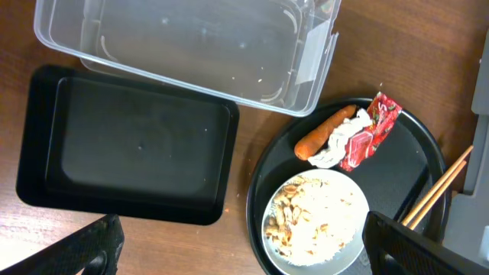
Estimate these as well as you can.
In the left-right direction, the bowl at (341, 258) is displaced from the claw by 16.6 cm right.
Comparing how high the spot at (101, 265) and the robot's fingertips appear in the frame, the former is lower.
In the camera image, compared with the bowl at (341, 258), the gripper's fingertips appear higher.
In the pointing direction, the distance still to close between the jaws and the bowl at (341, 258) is 21.9 cm.
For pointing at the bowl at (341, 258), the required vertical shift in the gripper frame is down.
